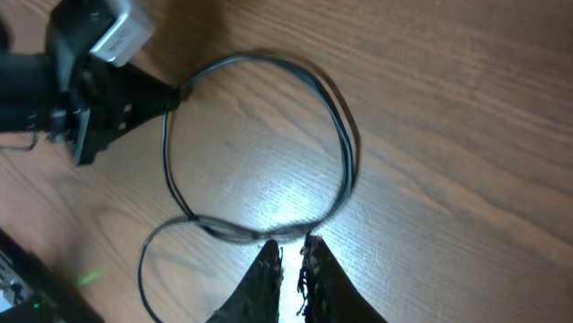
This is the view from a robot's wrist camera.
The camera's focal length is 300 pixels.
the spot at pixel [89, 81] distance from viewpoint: 8.6 inches
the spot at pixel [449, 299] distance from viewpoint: 9.3 inches
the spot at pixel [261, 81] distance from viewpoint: 10.9 inches
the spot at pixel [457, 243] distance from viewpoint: 9.0 inches
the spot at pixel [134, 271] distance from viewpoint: 15.2 inches
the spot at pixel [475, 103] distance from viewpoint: 8.3 inches
